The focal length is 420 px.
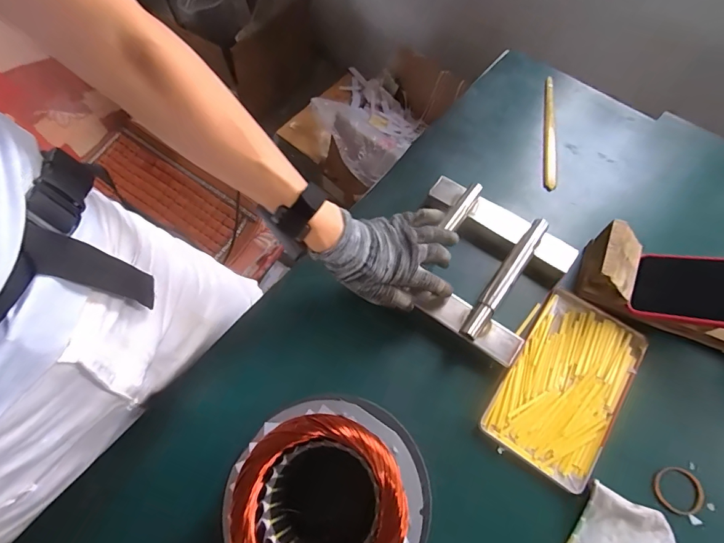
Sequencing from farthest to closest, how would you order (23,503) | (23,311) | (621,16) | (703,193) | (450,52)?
(450,52) > (621,16) > (703,193) > (23,503) > (23,311)

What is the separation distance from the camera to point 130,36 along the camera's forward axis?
11.43 inches

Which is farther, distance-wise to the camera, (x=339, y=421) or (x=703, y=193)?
(x=703, y=193)

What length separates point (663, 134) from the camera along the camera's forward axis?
609mm

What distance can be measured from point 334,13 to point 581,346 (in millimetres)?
1437

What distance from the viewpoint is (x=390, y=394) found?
1.553 feet

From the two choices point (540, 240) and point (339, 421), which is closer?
point (339, 421)

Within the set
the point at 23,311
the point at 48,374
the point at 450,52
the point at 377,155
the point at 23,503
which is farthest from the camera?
the point at 450,52

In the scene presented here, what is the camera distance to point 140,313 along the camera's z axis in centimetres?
40.8

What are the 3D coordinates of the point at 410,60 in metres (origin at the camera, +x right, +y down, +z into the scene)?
(0.133, -0.572, 1.128)

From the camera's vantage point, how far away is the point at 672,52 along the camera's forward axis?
43.85 inches

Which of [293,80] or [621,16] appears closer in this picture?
[621,16]

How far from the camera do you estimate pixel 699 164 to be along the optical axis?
1.946 feet

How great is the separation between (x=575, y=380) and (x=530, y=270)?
0.453 ft

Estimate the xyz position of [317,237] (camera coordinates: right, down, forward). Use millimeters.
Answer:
(-42, -32, 389)

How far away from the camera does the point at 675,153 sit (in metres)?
0.598

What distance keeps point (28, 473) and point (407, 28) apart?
4.781ft

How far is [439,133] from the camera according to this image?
0.624 m

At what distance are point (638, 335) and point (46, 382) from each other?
0.586 meters

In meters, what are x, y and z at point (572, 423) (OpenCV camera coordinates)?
(0.225, 0.162, 0.445)

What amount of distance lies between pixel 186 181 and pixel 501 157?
1.925 ft

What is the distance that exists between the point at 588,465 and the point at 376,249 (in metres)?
0.312

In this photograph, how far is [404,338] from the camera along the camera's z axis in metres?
0.480
